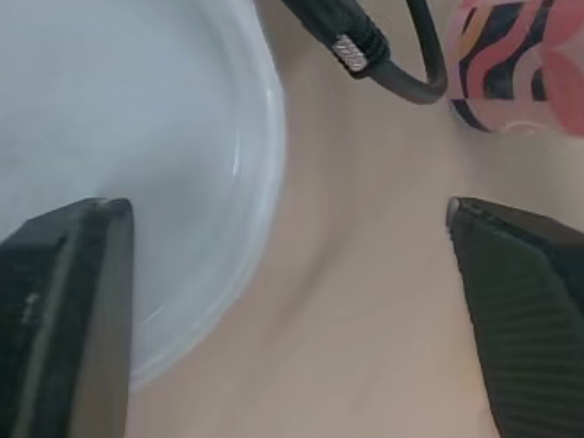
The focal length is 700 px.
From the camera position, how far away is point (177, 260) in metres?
0.106

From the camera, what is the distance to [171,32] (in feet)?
0.328

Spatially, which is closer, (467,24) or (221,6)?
(221,6)

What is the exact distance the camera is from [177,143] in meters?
0.104

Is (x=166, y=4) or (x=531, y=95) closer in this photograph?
(x=166, y=4)

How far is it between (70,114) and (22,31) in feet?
0.045

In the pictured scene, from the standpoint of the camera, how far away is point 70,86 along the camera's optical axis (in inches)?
3.85

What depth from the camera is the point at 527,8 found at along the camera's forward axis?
0.891 feet

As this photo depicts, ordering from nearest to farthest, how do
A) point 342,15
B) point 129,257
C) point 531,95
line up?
point 129,257 < point 342,15 < point 531,95

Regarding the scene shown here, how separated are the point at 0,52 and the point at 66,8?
0.036ft

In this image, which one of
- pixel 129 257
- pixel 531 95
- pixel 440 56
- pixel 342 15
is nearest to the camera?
pixel 129 257

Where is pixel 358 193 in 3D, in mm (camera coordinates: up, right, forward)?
(11, 27, 289)

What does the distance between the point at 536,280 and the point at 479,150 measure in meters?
0.251

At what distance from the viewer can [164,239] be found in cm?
10.6

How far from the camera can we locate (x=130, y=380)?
102 millimetres

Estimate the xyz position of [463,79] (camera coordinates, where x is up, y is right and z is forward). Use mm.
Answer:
(60, 72, 298)

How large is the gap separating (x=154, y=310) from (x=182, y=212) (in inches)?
0.60

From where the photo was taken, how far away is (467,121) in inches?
12.42

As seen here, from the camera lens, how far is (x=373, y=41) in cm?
14.0

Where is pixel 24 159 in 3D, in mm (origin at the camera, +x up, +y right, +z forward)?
(9, -39, 98)

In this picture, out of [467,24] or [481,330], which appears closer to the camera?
[481,330]

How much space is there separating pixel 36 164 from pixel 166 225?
2.1 cm

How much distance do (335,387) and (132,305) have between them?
0.206 m
